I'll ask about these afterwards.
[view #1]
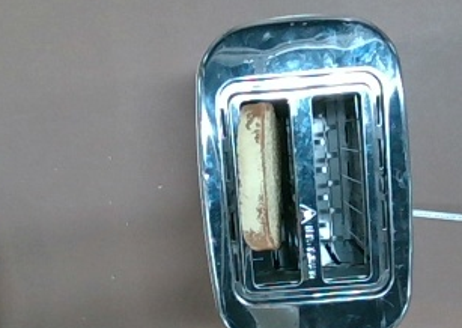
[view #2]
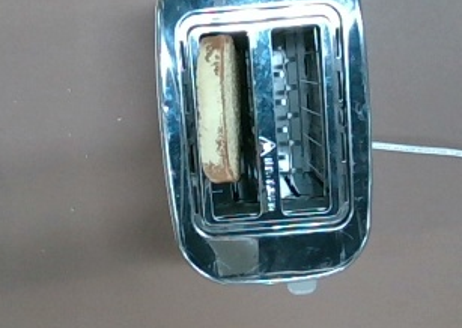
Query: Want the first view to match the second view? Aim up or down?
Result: down
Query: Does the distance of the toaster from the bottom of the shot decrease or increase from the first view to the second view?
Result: increase
